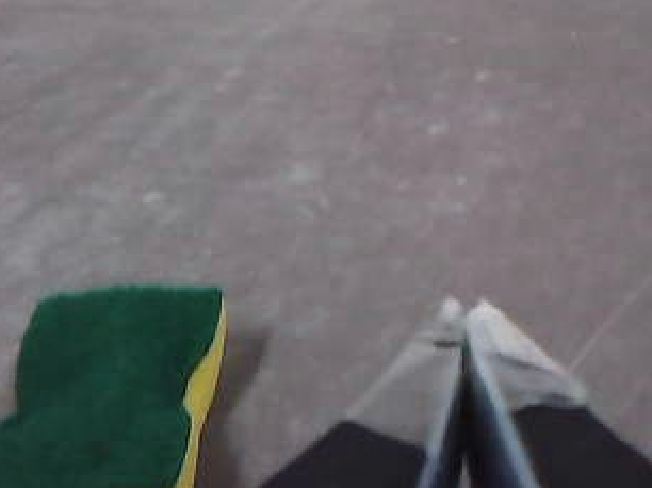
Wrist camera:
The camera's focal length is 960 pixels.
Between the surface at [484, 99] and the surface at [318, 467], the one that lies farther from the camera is the surface at [484, 99].
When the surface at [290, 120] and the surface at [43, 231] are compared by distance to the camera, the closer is the surface at [43, 231].
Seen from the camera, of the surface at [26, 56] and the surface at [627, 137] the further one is the surface at [26, 56].
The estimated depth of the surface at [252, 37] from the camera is 69.3 cm.
